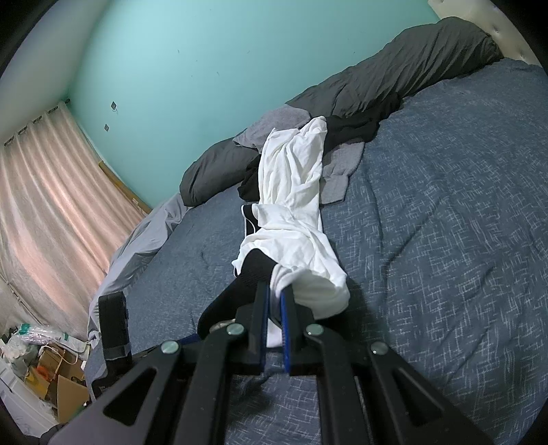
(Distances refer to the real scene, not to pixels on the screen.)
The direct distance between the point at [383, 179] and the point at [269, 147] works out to 13.6 inches.
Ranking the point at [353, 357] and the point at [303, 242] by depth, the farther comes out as the point at [303, 242].
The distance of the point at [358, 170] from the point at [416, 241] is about 9.2 inches.
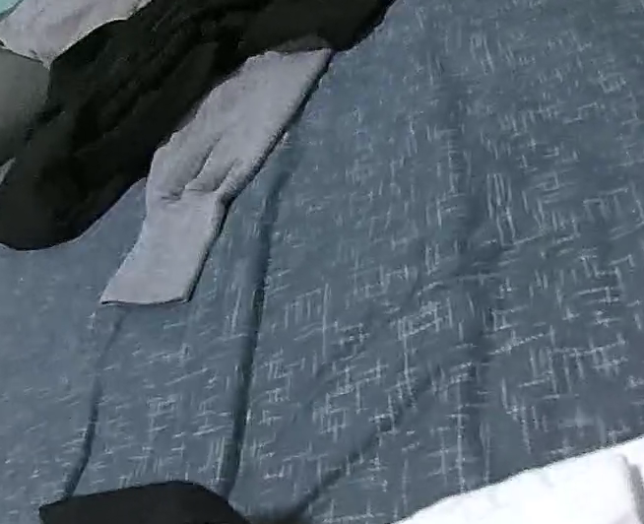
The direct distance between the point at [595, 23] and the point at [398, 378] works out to 9.9 inches.
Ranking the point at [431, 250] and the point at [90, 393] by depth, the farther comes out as the point at [90, 393].
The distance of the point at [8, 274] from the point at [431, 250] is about 17.7 inches.
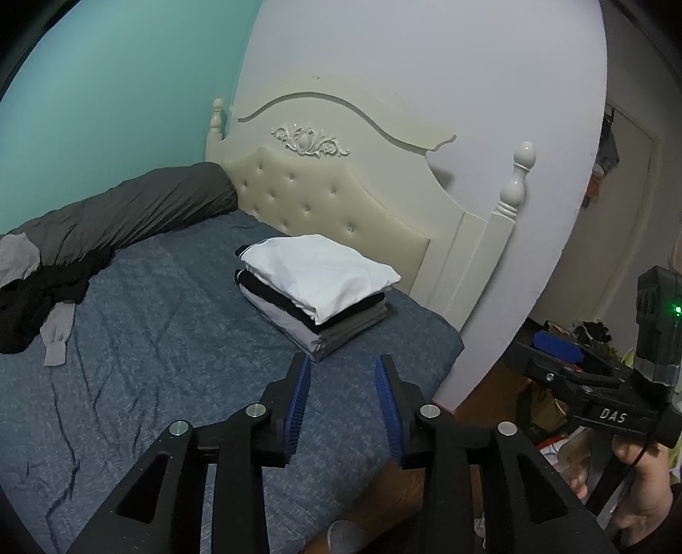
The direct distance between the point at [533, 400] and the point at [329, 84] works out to 70.4 inches.
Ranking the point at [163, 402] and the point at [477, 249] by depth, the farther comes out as the point at [477, 249].
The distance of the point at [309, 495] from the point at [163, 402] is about 13.4 inches.
